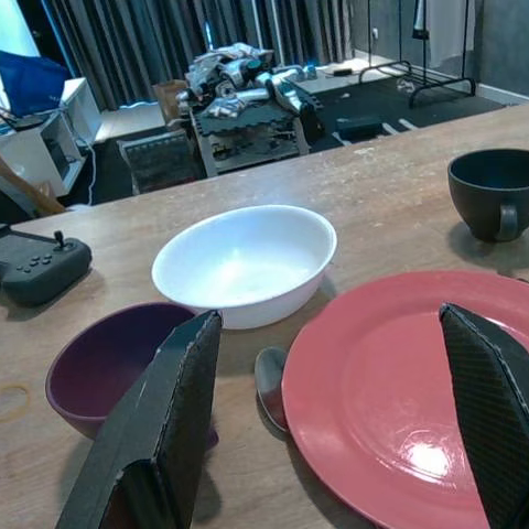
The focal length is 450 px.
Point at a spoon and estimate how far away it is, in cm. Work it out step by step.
Position in the image: (271, 358)
Edge pixels: (270, 347), (271, 422)
Apparent size = √((271 − 270)² + (422 − 347)²) = 75 px
Actual size ≈ 5.3 cm
Distance from the camera = focal length × actual size / apparent size = 450 × 5.3 / 75 = 31.8 cm
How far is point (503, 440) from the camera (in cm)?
7.6
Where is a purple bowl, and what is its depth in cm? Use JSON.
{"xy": [107, 346], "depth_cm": 30.7}
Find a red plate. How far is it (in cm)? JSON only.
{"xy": [367, 379], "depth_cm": 30.2}
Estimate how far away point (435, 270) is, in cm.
37.0
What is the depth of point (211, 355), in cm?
10.0
